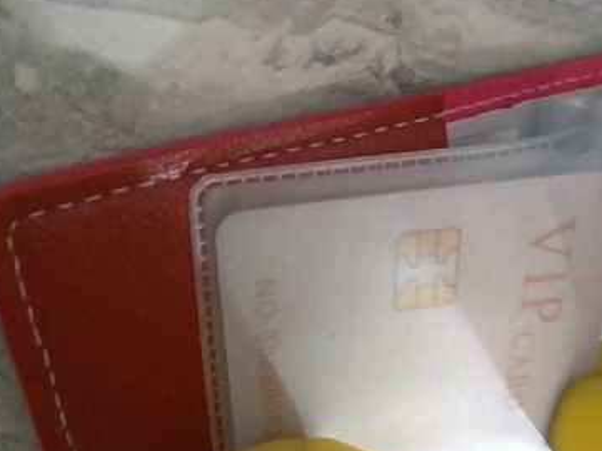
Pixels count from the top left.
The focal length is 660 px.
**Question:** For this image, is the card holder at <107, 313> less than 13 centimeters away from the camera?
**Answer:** yes

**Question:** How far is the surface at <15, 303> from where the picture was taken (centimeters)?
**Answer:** 7 centimeters

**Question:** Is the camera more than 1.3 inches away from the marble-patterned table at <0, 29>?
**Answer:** yes

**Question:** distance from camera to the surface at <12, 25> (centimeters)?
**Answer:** 6 centimeters

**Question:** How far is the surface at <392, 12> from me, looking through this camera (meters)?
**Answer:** 0.08 meters

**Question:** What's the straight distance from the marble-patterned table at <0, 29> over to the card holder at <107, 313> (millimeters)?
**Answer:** 33 millimeters

